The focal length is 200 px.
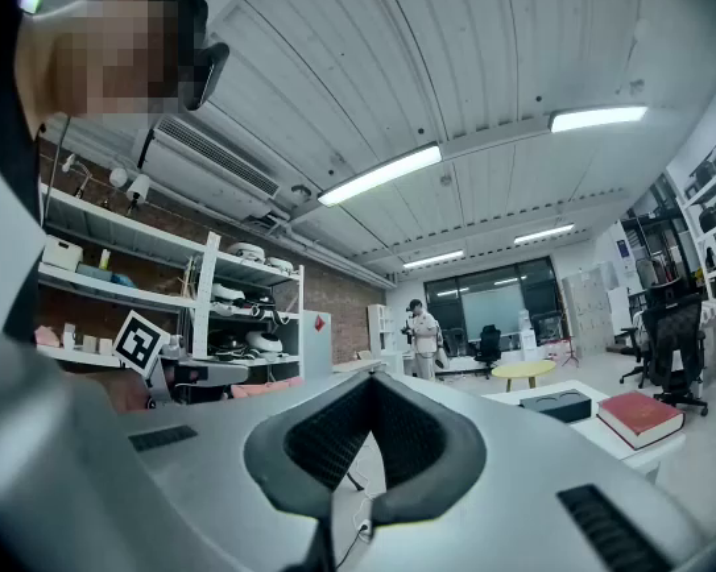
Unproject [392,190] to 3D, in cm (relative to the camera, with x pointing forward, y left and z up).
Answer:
(236.0, -42.7, 121.8)

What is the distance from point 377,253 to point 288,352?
2698 millimetres

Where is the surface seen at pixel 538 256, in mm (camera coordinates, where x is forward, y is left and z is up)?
(3825, -4447, 693)

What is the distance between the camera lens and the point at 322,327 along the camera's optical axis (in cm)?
240.3

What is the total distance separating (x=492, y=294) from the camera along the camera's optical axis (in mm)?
4426

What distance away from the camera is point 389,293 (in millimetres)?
5587

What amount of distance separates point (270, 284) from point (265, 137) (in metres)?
1.586

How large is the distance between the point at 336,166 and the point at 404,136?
76.4 cm

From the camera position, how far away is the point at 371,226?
3191 millimetres

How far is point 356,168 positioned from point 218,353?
221.2 cm

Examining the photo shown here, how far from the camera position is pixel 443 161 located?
5.071ft

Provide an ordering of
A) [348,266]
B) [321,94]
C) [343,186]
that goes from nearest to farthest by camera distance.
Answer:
[321,94] → [343,186] → [348,266]

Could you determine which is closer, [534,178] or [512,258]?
[534,178]

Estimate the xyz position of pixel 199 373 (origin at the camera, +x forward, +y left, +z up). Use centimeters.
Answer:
(22.3, 21.3, -11.9)

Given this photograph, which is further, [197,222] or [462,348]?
[462,348]

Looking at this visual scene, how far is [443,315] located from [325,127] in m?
4.842

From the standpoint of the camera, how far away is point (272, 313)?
5.818 feet

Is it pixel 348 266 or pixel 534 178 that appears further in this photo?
pixel 348 266

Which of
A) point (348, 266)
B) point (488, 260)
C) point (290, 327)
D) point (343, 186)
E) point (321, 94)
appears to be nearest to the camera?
point (321, 94)

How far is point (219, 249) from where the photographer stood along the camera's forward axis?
2.091 metres

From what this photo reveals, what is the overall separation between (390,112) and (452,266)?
440.5cm

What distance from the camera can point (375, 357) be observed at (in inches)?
169.78

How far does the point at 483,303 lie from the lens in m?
4.520
